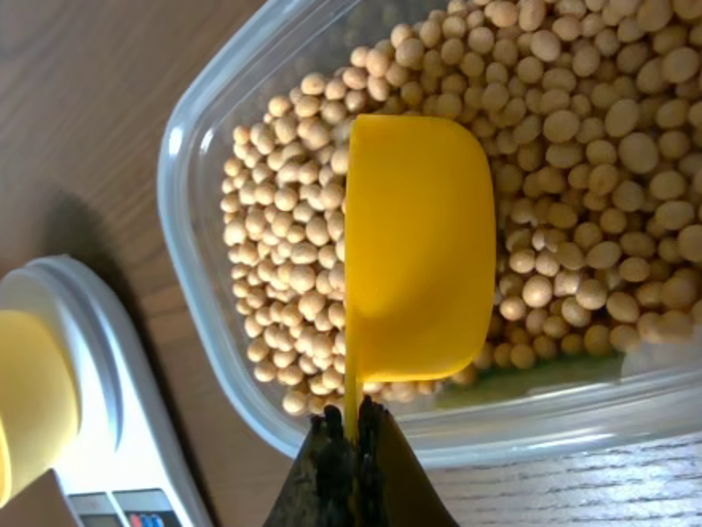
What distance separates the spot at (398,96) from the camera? The z-distance from the camera to the spot at (398,96) is 5.4 inches.
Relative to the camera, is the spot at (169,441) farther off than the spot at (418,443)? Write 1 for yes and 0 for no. 1
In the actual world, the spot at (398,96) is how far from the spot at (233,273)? The distance from the spot at (398,96) to the spot at (233,273) is 3.0 inches.
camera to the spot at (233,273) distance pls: Along the camera's viewing axis, the spot at (233,273) is 6.6 inches out.
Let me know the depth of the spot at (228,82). Seen from the camera, the spot at (228,82) lies at a depth of 5.6 inches.
